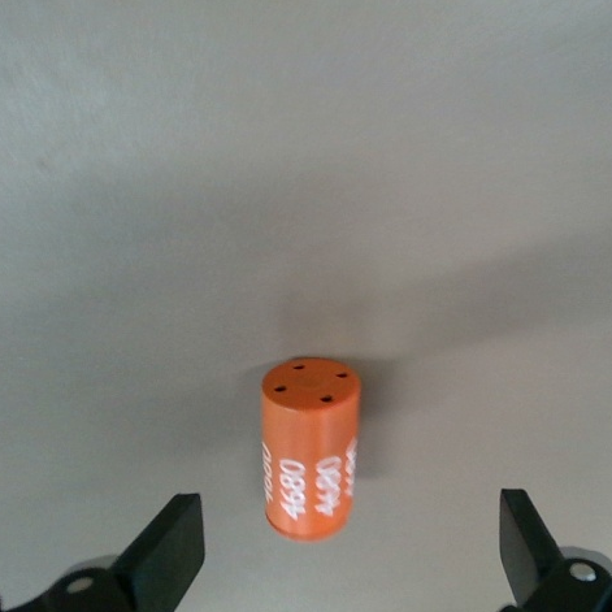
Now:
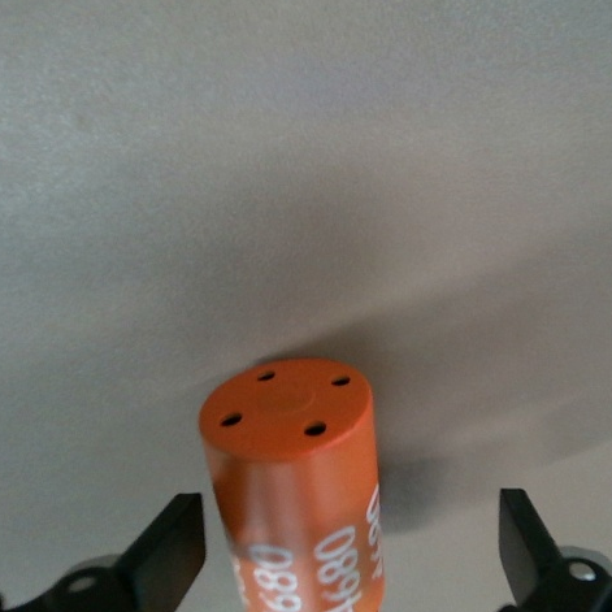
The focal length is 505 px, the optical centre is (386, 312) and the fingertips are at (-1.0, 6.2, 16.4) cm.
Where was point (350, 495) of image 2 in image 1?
[340, 439]
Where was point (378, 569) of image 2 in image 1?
[350, 491]
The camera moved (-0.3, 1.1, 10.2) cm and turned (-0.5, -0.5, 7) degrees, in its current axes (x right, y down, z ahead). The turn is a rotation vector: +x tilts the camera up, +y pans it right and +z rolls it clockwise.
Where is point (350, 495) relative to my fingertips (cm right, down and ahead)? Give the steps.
Match in image 1: (340, 439)
Lens distortion: small
Corrected for the turn = (340, 439) rotated by (0.5, 0.5, -7) degrees = (360, 439)
Parallax in y = 439 - 495 = -56 px
Pixels from centre = 439 - 312 = 127 px
Depth = (focal length * move down - pixels from centre * move ahead) / parallax = (505 * 1.1 - 127 * 10.2) / (-56) = (555.5 - 1295.4) / (-56) = -739.9 / (-56) = 13.2 cm
Right of the camera = (x - centre x) * depth / focal length = (350 - 386) * 13.2 / 505 = -0.9 cm
Down from the camera = (y - centre y) * depth / focal length = (495 - 312) * 13.2 / 505 = 4.8 cm
Offset = (right, down, depth) - fingertips = (-0.9, 4.8, 13.2) - (-1.0, 6.2, 16.4) = (0.1, -1.4, -3.2) cm
If I closed now, would that point be between the fingertips? maybe
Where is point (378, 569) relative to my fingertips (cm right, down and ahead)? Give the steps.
Match in image 1: (350, 491)
Lens distortion: small
Corrected for the turn = (350, 491) rotated by (0.5, 0.5, -7) degrees = (376, 489)
Parallax in y = 489 - 569 = -80 px
Pixels from centre = 489 - 312 = 177 px
Depth = (focal length * move down - pixels from centre * move ahead) / parallax = (505 * 1.1 - 177 * 10.2) / (-80) = (555.5 - 1805.4) / (-80) = -1249.9 / (-80) = 15.6 cm
Right of the camera = (x - centre x) * depth / focal length = (378 - 386) * 15.6 / 505 = -0.2 cm
Down from the camera = (y - centre y) * depth / focal length = (569 - 312) * 15.6 / 505 = 7.9 cm
Offset = (right, down, depth) - fingertips = (-0.2, 7.9, 15.6) - (-1.0, 6.2, 16.4) = (0.8, 1.7, -0.8) cm
If I closed now, would that point be between the fingertips? maybe
